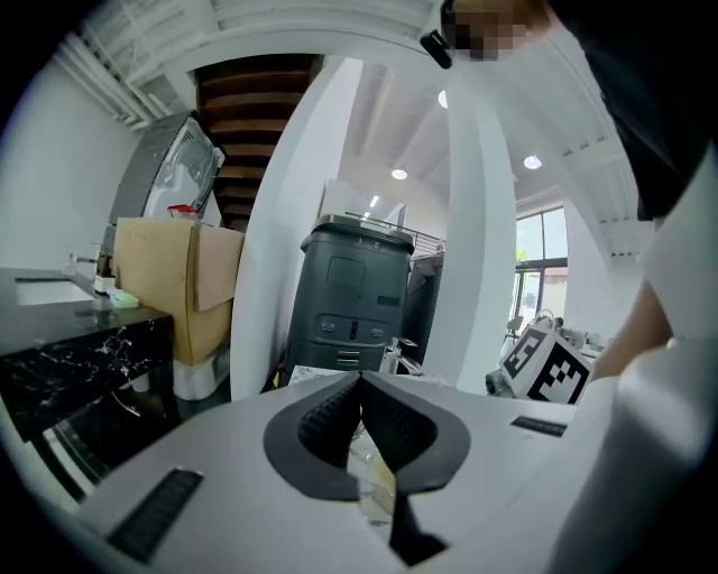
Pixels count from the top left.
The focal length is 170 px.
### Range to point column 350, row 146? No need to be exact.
342 cm.

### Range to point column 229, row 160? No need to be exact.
137 cm.

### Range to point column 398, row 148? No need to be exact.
354 cm.

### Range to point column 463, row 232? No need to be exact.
62 cm.

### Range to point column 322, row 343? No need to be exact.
72 cm.

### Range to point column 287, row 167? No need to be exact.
59 cm.

